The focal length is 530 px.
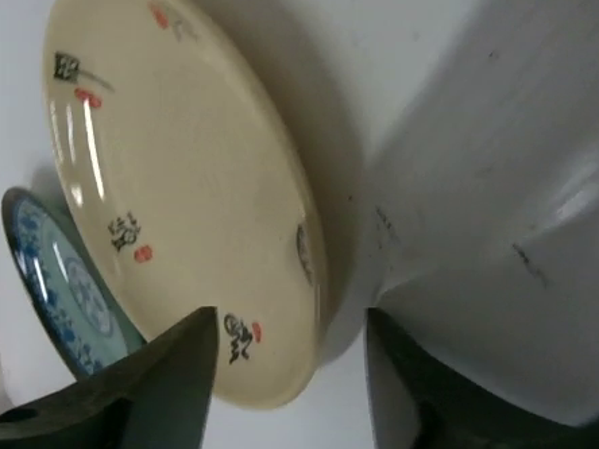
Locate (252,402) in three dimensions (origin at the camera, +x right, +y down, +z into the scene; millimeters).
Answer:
(-17, 66, 193)

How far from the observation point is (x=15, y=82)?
0.29 metres

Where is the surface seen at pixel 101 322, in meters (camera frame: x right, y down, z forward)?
(-0.121, 0.061, 0.324)

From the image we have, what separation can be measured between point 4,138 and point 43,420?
313 mm

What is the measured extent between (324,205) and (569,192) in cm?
6.7

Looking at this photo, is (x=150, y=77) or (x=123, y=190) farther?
(x=123, y=190)

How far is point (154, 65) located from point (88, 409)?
13.7 cm

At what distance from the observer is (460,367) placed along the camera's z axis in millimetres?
134

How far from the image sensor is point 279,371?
181 millimetres

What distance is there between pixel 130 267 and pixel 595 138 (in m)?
0.20

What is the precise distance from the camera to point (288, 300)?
0.18 meters

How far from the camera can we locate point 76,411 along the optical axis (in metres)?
0.07

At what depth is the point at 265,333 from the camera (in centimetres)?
19.1

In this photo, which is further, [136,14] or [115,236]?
[115,236]

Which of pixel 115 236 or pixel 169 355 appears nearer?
pixel 169 355

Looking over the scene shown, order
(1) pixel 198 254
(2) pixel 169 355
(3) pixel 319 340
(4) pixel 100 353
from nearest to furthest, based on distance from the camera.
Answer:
1. (2) pixel 169 355
2. (3) pixel 319 340
3. (1) pixel 198 254
4. (4) pixel 100 353

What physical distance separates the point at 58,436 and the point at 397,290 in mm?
96

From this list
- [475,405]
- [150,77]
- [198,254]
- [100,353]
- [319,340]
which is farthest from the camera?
[100,353]

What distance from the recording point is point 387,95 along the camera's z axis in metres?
0.12

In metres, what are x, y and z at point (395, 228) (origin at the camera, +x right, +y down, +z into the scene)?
(0.024, 0.001, 0.133)

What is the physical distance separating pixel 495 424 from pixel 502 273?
0.05 meters

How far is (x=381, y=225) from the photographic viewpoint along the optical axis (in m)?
0.14

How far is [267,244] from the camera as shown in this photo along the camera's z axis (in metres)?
0.17
